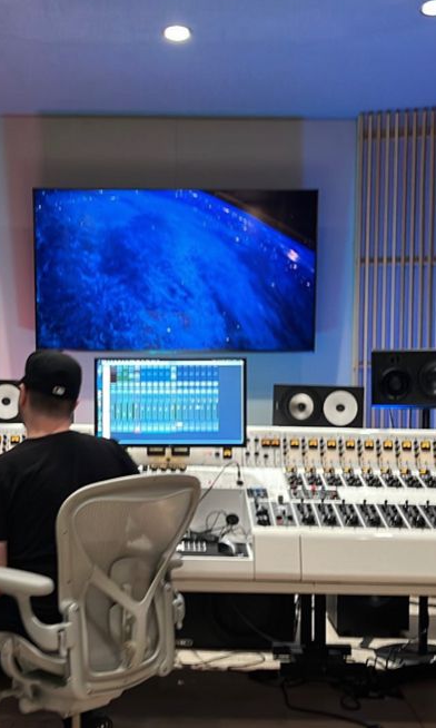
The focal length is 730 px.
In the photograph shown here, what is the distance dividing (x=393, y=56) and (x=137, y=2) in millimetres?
361

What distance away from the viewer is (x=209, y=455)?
6.50 feet

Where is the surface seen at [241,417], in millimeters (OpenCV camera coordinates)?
(64, 150, 1992)

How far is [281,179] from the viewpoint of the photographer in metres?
3.23

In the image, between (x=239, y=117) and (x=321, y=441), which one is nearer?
(x=239, y=117)

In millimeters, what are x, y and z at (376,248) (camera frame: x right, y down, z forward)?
(798, -578, 3771)

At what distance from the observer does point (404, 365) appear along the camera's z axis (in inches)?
94.5

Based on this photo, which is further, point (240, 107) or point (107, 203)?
point (107, 203)

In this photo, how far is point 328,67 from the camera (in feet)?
4.16

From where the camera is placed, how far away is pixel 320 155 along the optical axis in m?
1.88

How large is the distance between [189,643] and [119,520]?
1139mm

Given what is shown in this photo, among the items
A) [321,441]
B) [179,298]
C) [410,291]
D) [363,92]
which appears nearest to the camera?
[363,92]

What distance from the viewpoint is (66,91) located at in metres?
1.05

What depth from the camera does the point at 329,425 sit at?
7.05 ft

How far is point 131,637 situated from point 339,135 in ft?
3.89

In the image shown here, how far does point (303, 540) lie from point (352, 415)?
81cm

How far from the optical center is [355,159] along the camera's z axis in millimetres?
2122

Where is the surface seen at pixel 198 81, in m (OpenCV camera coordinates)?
(-0.03, -0.46, 1.22)

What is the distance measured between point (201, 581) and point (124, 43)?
3.85ft

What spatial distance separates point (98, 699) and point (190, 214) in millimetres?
1309

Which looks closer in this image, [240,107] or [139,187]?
[240,107]

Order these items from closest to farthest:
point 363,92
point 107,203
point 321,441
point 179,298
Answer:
point 363,92 → point 107,203 → point 321,441 → point 179,298

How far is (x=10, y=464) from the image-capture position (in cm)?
141
